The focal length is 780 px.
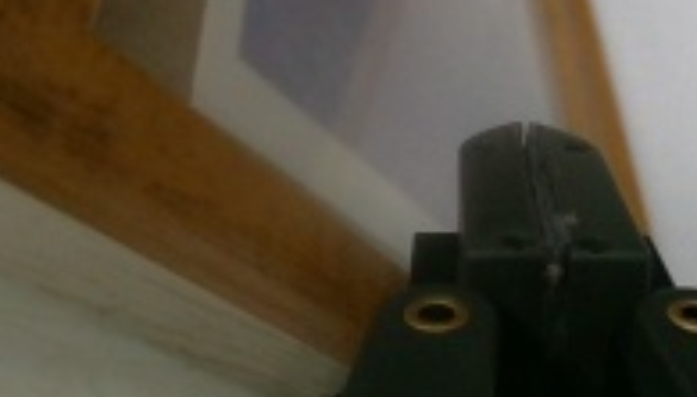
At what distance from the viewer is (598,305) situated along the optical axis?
3.10 inches

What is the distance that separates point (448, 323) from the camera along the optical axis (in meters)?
0.07

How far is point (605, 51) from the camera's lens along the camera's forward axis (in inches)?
10.45

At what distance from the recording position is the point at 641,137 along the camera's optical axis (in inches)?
9.53

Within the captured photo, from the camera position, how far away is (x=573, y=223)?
85mm

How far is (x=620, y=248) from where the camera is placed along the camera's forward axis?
79 mm

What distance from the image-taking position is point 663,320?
69 millimetres

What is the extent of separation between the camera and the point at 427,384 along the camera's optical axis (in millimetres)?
64

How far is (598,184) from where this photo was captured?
0.304 feet

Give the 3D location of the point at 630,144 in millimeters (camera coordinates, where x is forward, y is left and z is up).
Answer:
(242, -91, 17)
